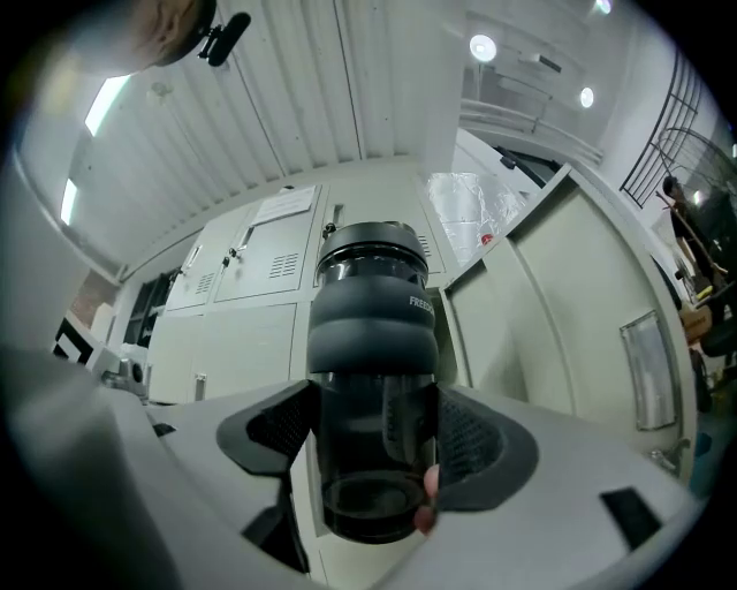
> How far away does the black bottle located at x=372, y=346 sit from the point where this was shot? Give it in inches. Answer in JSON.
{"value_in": 3.5}
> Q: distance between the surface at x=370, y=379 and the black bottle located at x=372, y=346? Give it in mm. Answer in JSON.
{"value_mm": 18}
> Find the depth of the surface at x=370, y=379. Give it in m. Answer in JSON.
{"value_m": 0.086}
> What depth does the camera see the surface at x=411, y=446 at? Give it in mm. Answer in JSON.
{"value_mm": 81}
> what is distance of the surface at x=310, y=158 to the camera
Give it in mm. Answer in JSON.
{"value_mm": 1252}
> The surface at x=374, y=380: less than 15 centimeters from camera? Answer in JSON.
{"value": true}
